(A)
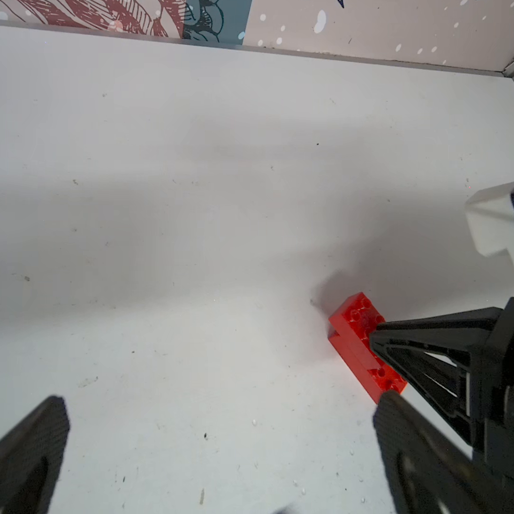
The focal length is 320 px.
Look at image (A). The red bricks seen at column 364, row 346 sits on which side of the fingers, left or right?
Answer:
Right
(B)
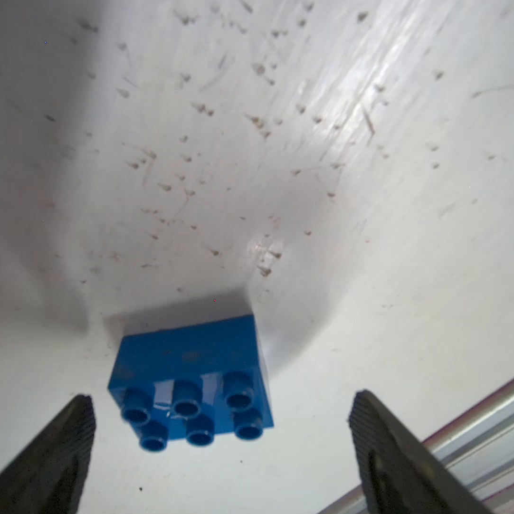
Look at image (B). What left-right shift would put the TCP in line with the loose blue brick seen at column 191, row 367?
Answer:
0.8 cm to the left
